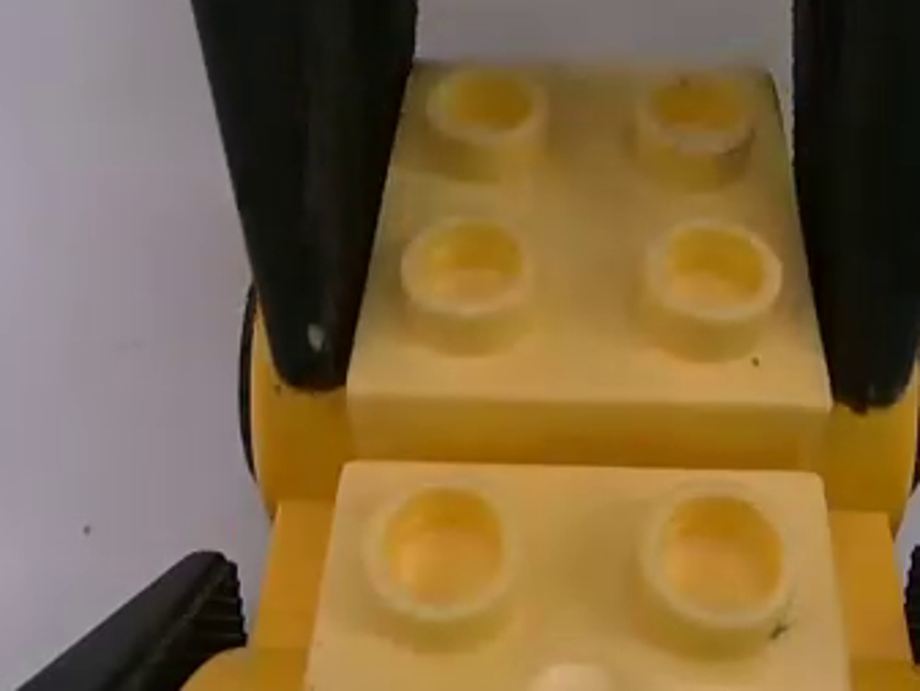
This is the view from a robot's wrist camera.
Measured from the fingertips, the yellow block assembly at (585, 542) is 32 mm away.
